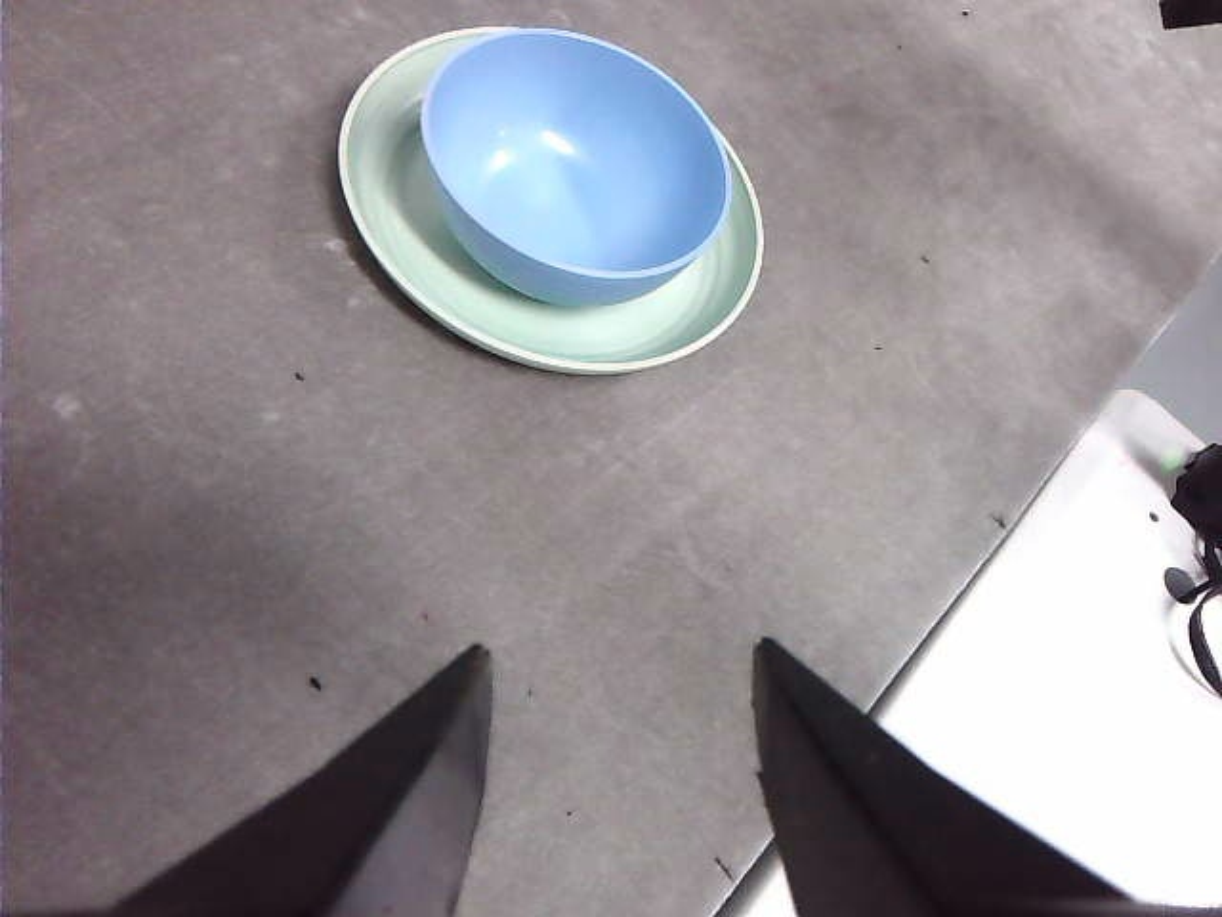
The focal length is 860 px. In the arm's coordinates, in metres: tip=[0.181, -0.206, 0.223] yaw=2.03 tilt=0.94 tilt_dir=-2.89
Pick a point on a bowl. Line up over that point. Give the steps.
Bowl: pixel (573, 165)
Spot straight below the gripper: (468, 858)
Gap right in the picture ≈ 0.021 m
Gap up in the picture ≈ 0.316 m
Picture right, in the arm's axes = (cos(yaw), sin(yaw)) = (cos(2.03), sin(2.03)) = (-0.443, 0.896)
Picture up, in the arm's axes = (-sin(yaw), cos(yaw)) = (-0.896, -0.443)
Move = gap right × picture right + gap up × picture up = 0.021 × (-0.443, 0.896) + 0.316 × (-0.896, -0.443) = (-0.292, -0.121) m
Goal = tip + move = (0.181, -0.206) + (-0.292, -0.121) = (-0.111, -0.327) m
Length of the move = √((-0.292)² + (-0.121)²) = 0.316 m
Lined up to begin with (within 0.02 m)? 0.316 ≥ 0.02, so no
